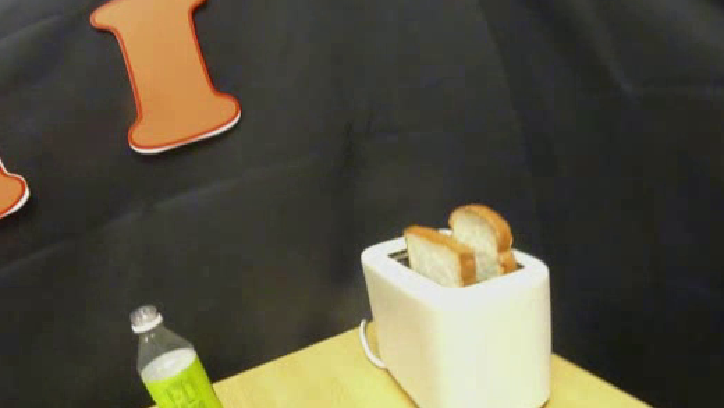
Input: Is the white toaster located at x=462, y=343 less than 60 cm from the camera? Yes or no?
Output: Yes
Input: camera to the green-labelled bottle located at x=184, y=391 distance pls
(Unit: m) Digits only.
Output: 0.342
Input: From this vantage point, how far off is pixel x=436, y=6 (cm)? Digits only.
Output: 70.0
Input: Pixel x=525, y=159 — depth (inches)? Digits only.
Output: 30.3
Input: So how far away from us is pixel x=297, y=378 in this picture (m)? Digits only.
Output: 0.527
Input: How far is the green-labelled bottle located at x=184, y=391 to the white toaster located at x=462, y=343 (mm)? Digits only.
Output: 252
